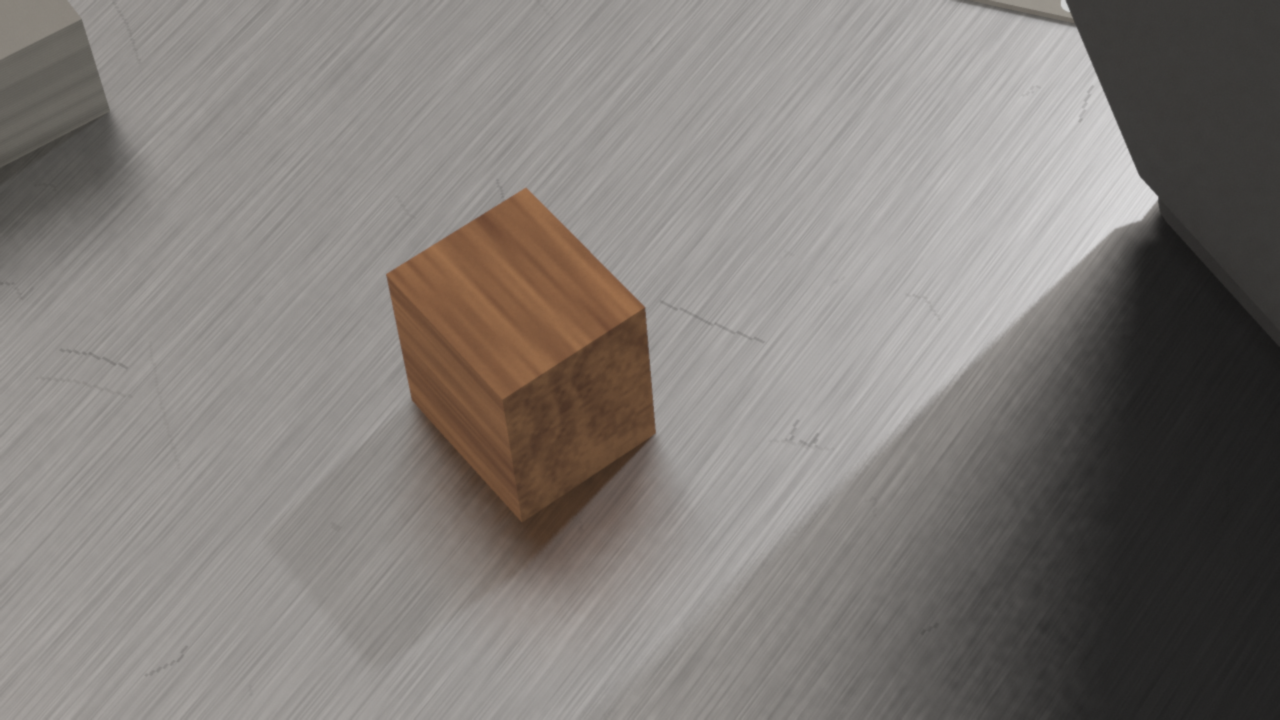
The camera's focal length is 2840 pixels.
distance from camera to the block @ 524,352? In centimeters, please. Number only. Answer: 51.8
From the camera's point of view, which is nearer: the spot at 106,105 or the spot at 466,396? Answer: spot at 466,396
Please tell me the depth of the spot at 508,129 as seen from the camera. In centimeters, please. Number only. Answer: 60.4
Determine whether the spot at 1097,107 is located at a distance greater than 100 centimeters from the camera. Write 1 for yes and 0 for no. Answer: 0
